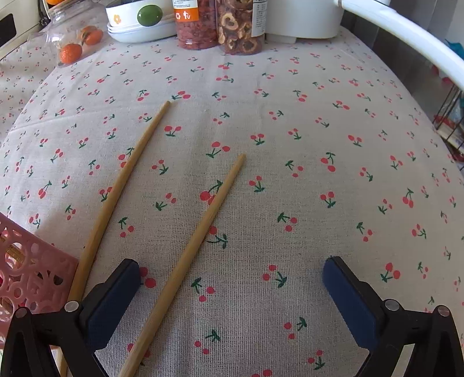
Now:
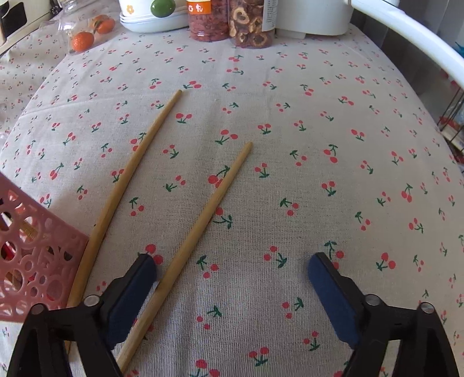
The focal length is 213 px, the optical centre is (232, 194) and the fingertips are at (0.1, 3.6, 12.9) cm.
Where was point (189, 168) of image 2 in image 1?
[179, 184]
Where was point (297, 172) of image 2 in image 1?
[294, 183]
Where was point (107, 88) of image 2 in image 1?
[95, 101]
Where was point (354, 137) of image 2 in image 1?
[351, 143]
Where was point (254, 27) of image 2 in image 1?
[243, 33]
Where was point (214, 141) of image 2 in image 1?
[205, 155]
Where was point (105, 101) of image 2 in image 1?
[92, 114]
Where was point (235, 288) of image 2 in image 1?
[234, 311]
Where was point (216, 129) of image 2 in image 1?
[207, 141]
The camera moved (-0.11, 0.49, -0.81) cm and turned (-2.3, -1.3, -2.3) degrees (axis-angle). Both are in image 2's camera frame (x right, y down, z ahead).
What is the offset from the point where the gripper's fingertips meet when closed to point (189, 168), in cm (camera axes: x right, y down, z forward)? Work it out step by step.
In image 1: (179, 184)
Lens distortion: small
Without the rotation = (179, 184) rotated by (2.3, 1.3, 2.3) degrees = (185, 173)
Parallax in y = 173 - 168 = 5 px, too small to triangulate
Depth by eye: about 14.0 cm
Right of the camera = (x - centre x) * depth / focal length = (189 - 232) * 14.0 / 213 = -2.8 cm
Down from the camera = (y - centre y) * depth / focal length = (168 - 194) * 14.0 / 213 = -1.7 cm
From the fingertips = (right, down, depth) - fingertips = (-2.8, -1.7, 14.0) - (0.1, 3.6, 12.9) = (-2.9, -5.3, 1.1) cm
Between the fingers? no
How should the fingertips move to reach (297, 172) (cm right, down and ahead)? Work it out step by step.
In image 1: (294, 183)
Lens distortion: small
Without the rotation = (294, 183) rotated by (2.3, 1.3, 2.3) degrees = (300, 177)
Parallax in y = 177 - 172 = 5 px, too small to triangulate
Depth by eye: about 14.0 cm
Right of the camera: about 4.5 cm
Down from the camera: about -1.5 cm
From the fingertips = (right, down, depth) - fingertips = (4.5, -1.5, 14.0) - (0.1, 3.6, 12.9) = (4.4, -5.1, 1.1) cm
Between the fingers? no
